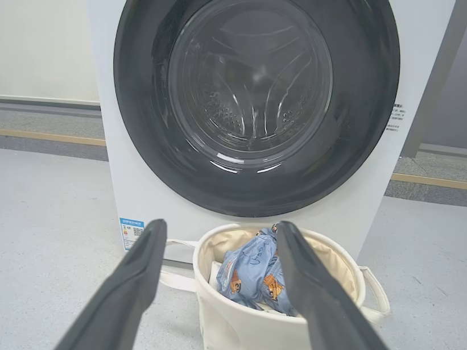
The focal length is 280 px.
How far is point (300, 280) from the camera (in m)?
0.075
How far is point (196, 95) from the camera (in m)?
0.562
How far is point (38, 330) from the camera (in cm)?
61.5
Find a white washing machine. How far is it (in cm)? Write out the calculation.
Location: (261, 91)
Edges: (104, 128), (408, 128)
Size in the image = 408 - 104 = 304 px
Actual size ≈ 59.9 cm
Depth = focal length * actual size / size in the image = 280 * 59.9 / 304 = 55.2 cm
